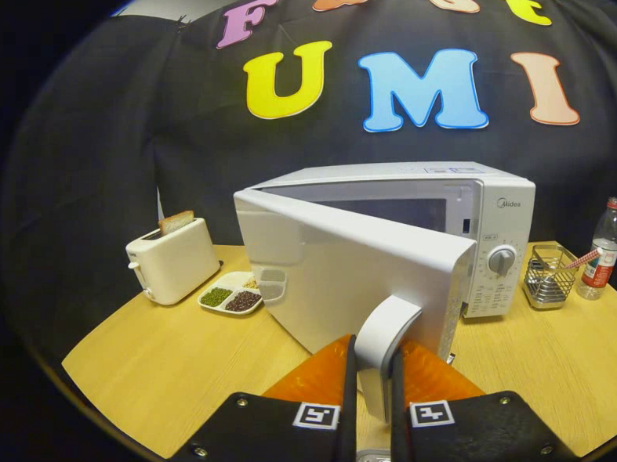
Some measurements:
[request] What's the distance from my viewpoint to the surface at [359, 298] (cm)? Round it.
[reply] 15 centimeters.
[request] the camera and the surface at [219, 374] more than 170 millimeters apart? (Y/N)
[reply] Y.
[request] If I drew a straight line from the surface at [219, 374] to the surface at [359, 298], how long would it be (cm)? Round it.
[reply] 29 centimeters.
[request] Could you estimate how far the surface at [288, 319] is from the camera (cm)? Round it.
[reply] 31 centimeters.
